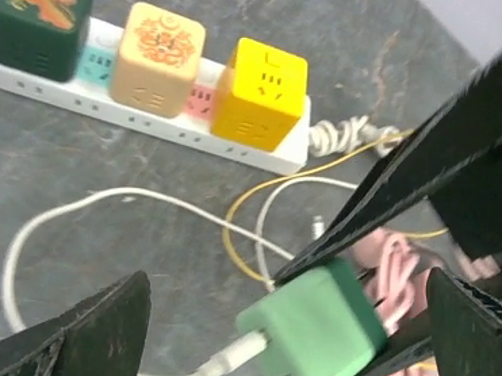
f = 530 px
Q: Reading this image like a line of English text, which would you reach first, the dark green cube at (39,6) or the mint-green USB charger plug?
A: The dark green cube
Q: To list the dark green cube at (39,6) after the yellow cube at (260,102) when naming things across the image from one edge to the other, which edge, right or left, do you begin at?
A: Right
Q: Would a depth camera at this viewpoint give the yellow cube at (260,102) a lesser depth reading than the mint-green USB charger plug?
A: No
